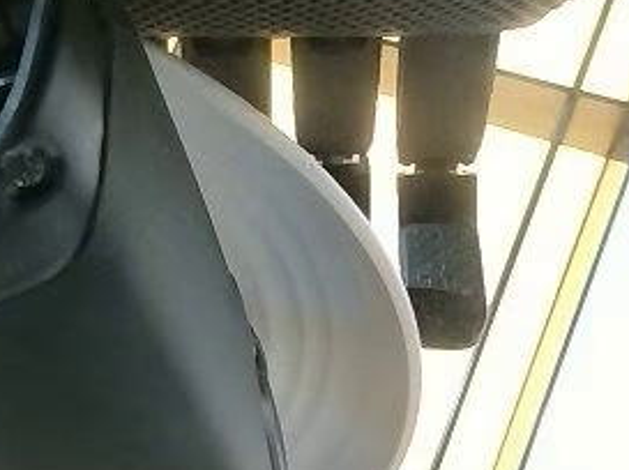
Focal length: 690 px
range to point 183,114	0.10 metres
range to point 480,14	0.08 metres
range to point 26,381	0.06 metres
